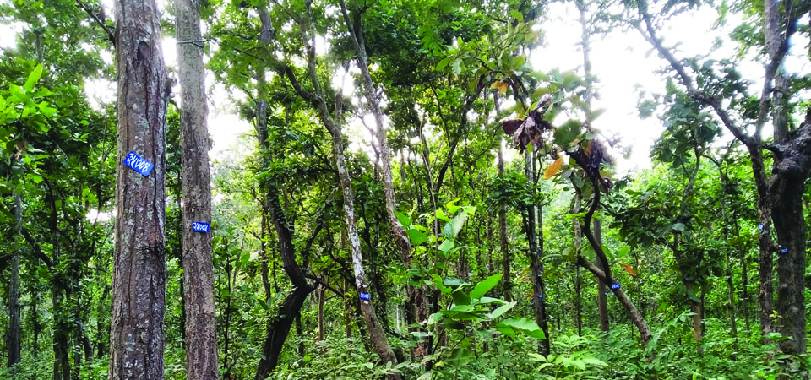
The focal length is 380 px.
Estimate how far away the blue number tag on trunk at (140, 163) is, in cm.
214.1
